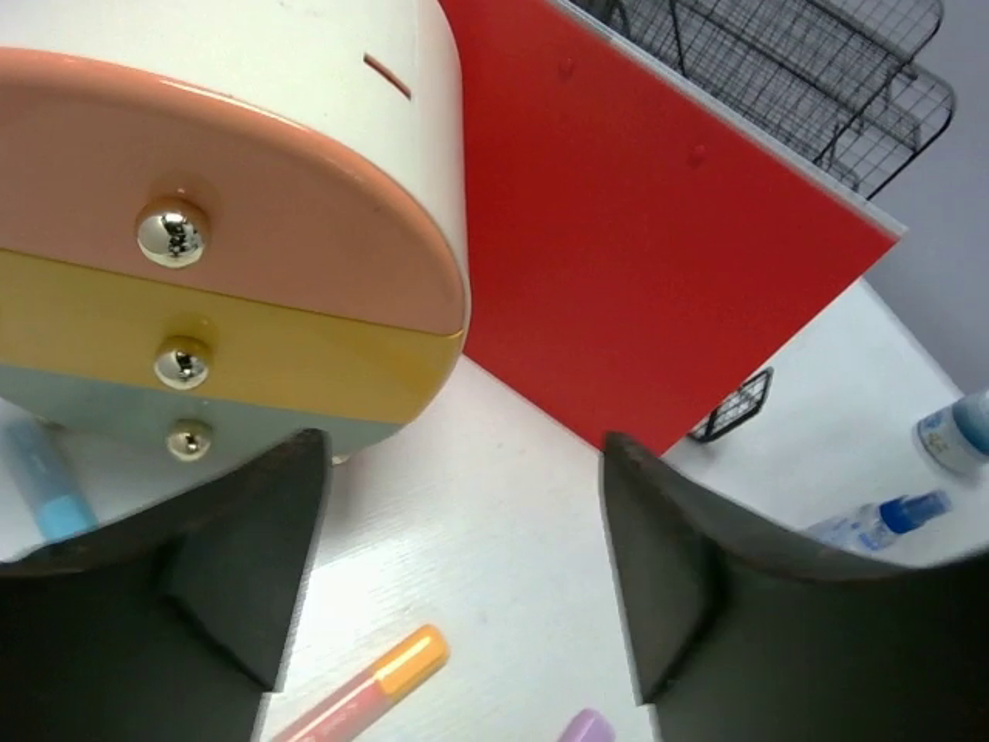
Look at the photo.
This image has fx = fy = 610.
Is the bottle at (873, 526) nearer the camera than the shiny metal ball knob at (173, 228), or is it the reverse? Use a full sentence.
Comparing the bottle at (873, 526) and the shiny metal ball knob at (173, 228), the smaller distance from the camera belongs to the shiny metal ball knob.
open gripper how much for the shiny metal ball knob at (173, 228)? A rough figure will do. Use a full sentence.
The span of the shiny metal ball knob at (173, 228) from edge to edge is 2 cm.
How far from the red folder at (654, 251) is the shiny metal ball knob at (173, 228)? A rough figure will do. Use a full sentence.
The real-world distance between the shiny metal ball knob at (173, 228) and the red folder at (654, 251) is approximately 27 cm.
